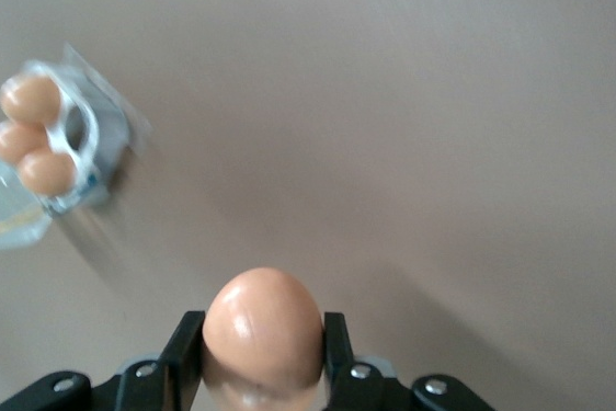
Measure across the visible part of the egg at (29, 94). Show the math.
True span: about 3.8 cm
Opposite edges: (28, 123), (30, 76)
Span in the image = sqrt((30 - 28)^2 + (123 - 76)^2) = 47 px
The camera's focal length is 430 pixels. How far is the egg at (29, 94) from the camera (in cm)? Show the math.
Distance from the camera = focal length * true span / span in the image = 430 * 3.8 / 47 = 34.8 cm
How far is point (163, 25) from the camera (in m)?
0.319
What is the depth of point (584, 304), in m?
0.197
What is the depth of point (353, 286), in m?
0.258
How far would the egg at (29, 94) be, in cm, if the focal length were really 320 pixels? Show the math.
Distance from the camera = focal length * true span / span in the image = 320 * 3.8 / 47 = 25.9 cm
